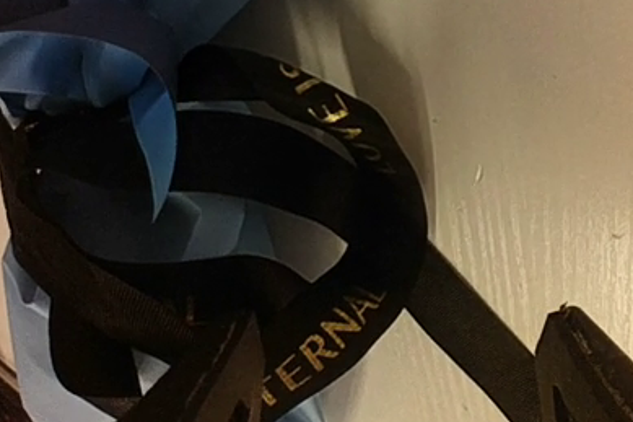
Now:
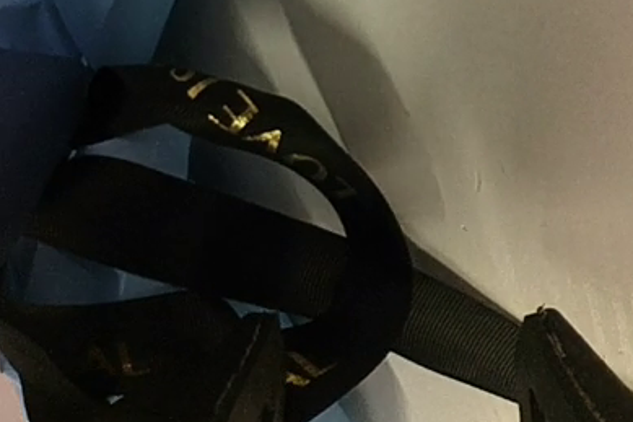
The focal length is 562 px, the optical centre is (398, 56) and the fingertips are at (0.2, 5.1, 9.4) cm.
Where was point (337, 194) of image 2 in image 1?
[380, 170]
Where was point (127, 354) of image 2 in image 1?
[192, 307]
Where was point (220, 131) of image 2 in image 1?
[311, 118]
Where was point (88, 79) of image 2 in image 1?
[183, 50]
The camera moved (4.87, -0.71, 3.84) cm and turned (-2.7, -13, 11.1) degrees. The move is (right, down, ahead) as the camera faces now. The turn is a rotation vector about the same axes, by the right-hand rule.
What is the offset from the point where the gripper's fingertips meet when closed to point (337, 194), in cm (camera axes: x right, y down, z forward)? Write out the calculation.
In image 1: (380, 170)
Lens distortion: small
Corrected for the turn = (380, 170) rotated by (2.7, 13, -11.1) degrees = (528, 134)
Disparity in x = 528 − 337 = 191 px
Pixels from centre = 528 − 398 = 130 px
Depth = (focal length × move right − pixels from centre × move ahead) / disparity = (562 × 4.87 − 130 × 3.84) / 191 = (2736.94 − 499.2) / 191 = 2237.74 / 191 = 11.7 cm
Right of the camera = (x − centre x) × depth / focal length = (337 − 398) × 11.7 / 562 = -1.3 cm
Down from the camera = (y − centre y) × depth / focal length = (194 − 56) × 11.7 / 562 = 2.9 cm
From the fingertips = (right, down, depth) − fingertips = (-1.3, 2.9, 11.7) − (0.2, 5.1, 9.4) = (-1.5, -2.2, 2.3) cm
Between the fingers? no
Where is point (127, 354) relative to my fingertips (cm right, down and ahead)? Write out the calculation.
In image 1: (192, 307)
Lens distortion: too large to triangulate
Depth by eye ≈ 10.4 cm
Right of the camera ≈ -6.1 cm
Down from the camera ≈ 6.7 cm
From the fingertips = (right, down, depth) − fingertips = (-6.1, 6.7, 10.4) − (0.2, 5.1, 9.4) = (-6.3, 1.6, 1.0) cm
Between the fingers? no
